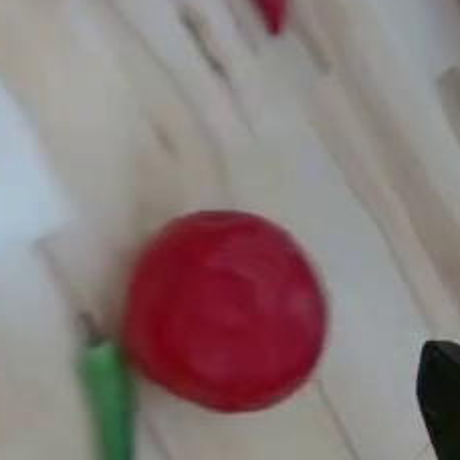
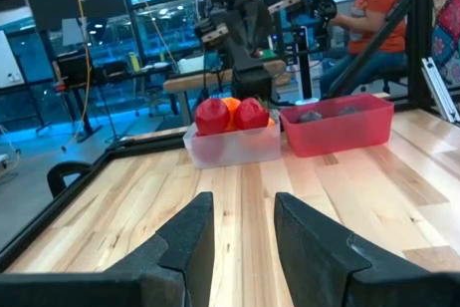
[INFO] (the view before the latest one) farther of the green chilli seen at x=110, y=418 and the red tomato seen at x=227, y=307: the green chilli
